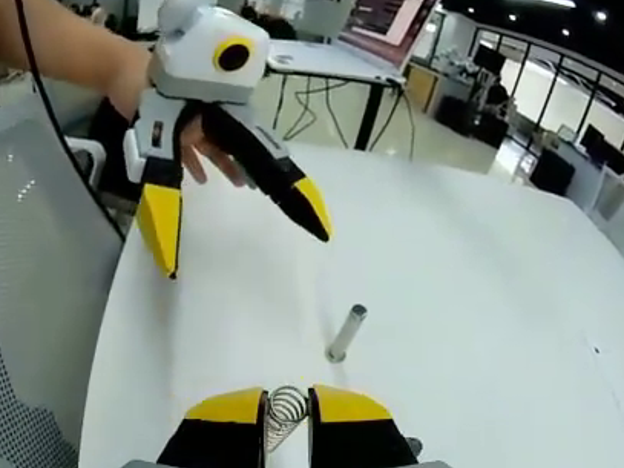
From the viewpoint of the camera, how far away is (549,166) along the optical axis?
3.564 m

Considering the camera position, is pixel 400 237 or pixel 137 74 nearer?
pixel 137 74

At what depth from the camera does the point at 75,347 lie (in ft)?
0.630

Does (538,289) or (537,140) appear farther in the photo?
(537,140)

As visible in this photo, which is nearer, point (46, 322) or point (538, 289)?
point (46, 322)

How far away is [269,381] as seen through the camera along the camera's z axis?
21.5 cm

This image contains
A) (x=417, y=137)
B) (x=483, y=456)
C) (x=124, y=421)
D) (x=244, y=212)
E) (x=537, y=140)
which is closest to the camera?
(x=124, y=421)

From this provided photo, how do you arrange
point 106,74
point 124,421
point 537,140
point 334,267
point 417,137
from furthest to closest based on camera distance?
point 537,140 > point 417,137 > point 334,267 > point 106,74 > point 124,421

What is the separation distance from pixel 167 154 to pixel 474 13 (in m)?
6.915

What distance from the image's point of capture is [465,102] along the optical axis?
14.226 feet

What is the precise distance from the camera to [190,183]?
401 mm

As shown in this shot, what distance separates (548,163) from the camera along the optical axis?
3.585 meters

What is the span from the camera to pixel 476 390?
0.242 meters

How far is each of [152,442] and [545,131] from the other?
19.763 feet

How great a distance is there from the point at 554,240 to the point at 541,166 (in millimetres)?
4289

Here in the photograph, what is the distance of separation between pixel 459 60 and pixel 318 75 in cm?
522.1

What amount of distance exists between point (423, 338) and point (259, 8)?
581.3 cm

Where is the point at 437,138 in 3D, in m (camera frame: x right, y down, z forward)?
(1.665, -1.246, 3.928)

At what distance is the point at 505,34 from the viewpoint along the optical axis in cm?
449.5

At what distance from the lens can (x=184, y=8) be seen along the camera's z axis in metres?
0.168

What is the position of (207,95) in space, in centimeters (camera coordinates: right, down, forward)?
(-7.3, -10.1, 21.2)

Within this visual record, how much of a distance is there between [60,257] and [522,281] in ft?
1.788

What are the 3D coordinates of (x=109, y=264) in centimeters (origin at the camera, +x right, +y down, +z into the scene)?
(-19.0, 2.8, 26.3)
